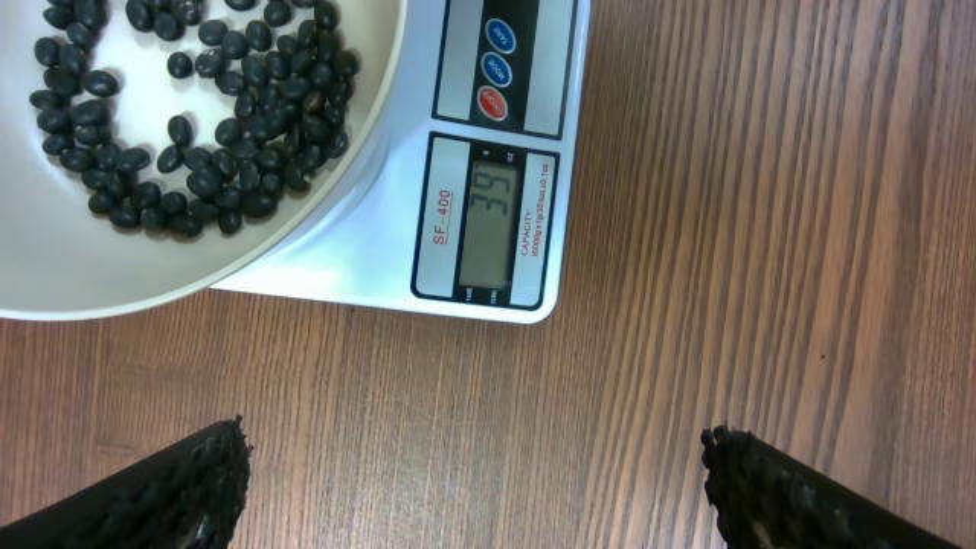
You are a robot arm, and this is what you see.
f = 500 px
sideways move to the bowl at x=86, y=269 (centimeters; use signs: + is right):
-12.3
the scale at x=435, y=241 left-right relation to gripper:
left
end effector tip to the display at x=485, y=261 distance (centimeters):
11.7
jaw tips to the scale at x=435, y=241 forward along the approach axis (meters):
0.116
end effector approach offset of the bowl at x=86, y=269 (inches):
2.6
